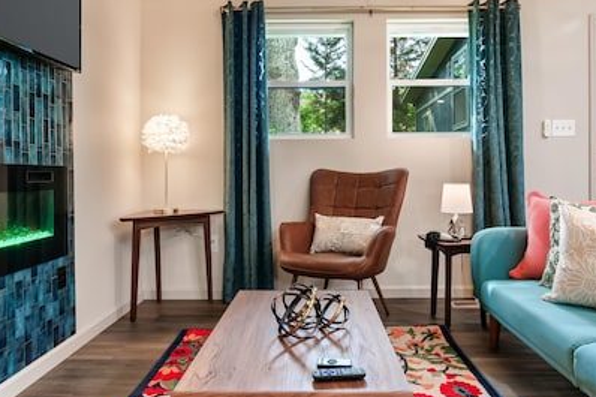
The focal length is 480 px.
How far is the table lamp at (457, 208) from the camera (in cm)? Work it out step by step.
Edges: (456, 182), (456, 239)
Actual span parallel to the image plane: about 37.0 cm
Apparent span = 239 - 182 = 57 px
Depth = focal length * actual span / apparent span = 480 * 37.0 / 57 = 311.6 cm
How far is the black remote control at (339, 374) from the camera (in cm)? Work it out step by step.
Edges: (312, 375), (366, 373)
Actual span parallel to the image plane: about 14.5 cm
Apparent span = sqrt((366 - 312)^2 + (375 - 373)^2) = 54 px
Depth = focal length * actual span / apparent span = 480 * 14.5 / 54 = 128.9 cm
